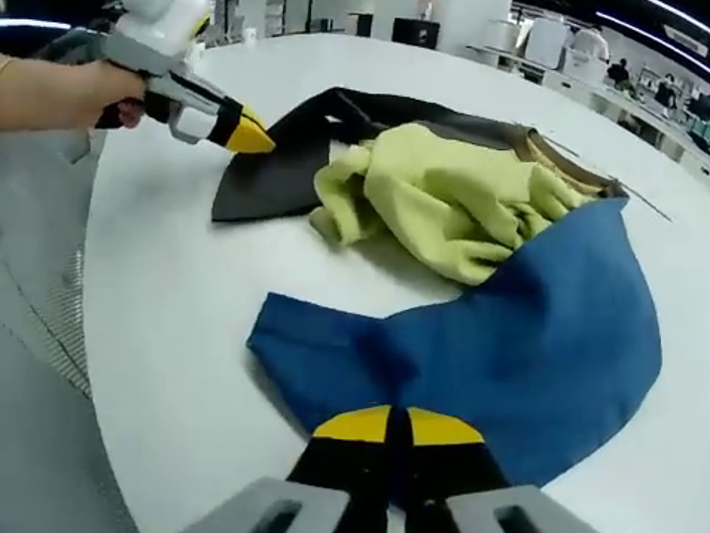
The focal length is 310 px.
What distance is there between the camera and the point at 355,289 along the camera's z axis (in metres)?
0.169

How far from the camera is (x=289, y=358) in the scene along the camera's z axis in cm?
13.6

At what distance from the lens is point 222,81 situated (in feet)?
1.781

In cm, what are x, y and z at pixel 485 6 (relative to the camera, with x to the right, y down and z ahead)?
(113.4, -245.5, 199.9)

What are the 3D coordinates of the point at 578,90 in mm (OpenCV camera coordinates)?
(1496, -1234, 1502)

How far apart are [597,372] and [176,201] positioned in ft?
1.022

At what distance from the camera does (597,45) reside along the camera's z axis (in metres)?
2.311

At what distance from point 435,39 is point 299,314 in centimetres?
284.4

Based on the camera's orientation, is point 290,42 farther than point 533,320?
Yes

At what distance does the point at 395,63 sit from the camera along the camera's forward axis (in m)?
0.686

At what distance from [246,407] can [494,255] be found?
15.0cm

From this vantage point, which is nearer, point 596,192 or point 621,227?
point 621,227

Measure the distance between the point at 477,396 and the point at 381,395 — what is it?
0.133 ft

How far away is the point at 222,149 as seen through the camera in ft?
0.970

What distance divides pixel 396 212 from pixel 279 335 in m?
0.088

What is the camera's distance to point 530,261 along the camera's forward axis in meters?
0.146

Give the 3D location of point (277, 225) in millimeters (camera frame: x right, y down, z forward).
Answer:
(-52, -27, 205)

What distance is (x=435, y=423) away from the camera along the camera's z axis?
0.316 feet

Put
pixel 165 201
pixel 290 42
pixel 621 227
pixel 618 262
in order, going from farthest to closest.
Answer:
pixel 290 42 → pixel 165 201 → pixel 621 227 → pixel 618 262

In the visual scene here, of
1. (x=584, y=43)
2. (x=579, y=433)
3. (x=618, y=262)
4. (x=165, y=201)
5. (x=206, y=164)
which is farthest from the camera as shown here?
(x=584, y=43)

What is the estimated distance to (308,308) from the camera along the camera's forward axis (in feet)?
0.498

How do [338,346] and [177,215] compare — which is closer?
[338,346]

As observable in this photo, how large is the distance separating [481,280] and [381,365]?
0.241 ft
